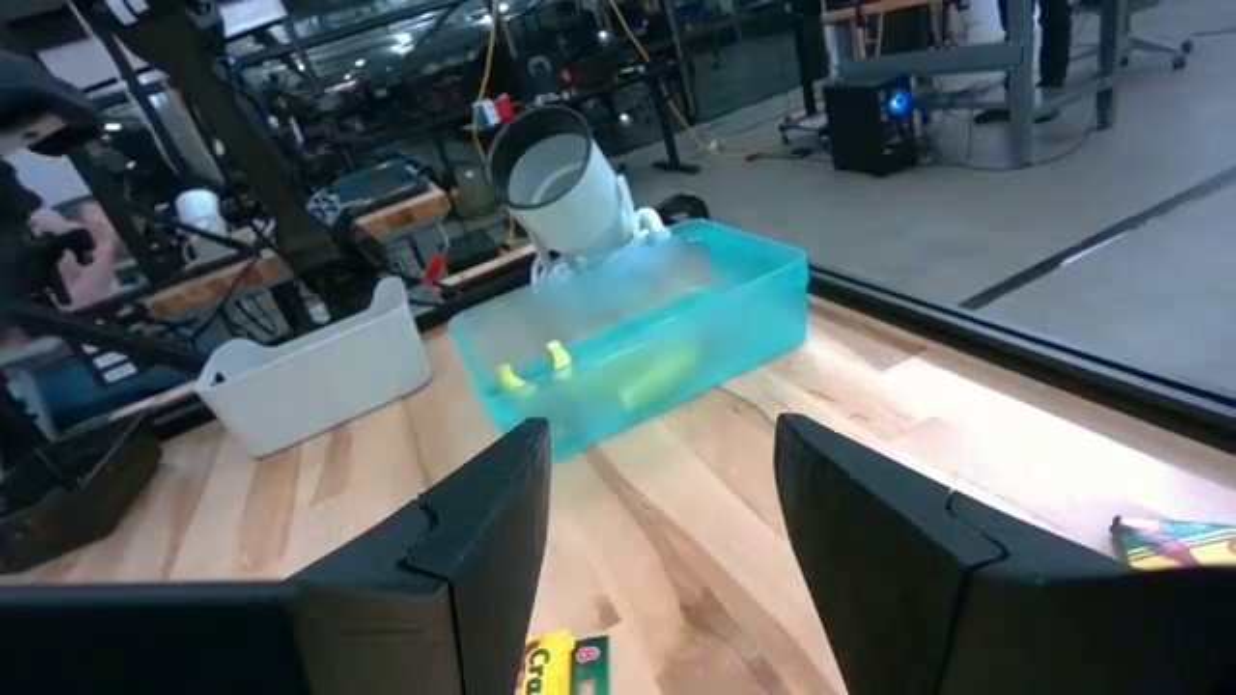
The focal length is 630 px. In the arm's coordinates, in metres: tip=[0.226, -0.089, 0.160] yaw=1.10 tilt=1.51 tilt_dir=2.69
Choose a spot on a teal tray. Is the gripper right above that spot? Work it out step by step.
Teal tray: at (667, 338)
Where the gripper would land: below the picture
Gap right in the picture: about -0.009 m
Gap up in the picture: about 0.293 m
Picture right, in the arm's axes = (cos(yaw), sin(yaw)) = (cos(1.10), sin(1.10)) = (0.454, 0.891)
Picture up, in the arm's axes = (-sin(yaw), cos(yaw)) = (-0.891, 0.454)
Move = gap right * picture right + gap up * picture up = -0.009 * (0.454, 0.891) + 0.293 * (-0.891, 0.454) = (-0.265, 0.125) m
New position = tip + move = (0.226, -0.089) + (-0.265, 0.125) = (-0.039, 0.036) m
Length of the move = sqrt((-0.265)^2 + 0.125^2) = 0.293 m
Lined up (within 0.02 m)? 0.293 >= 0.02, so no
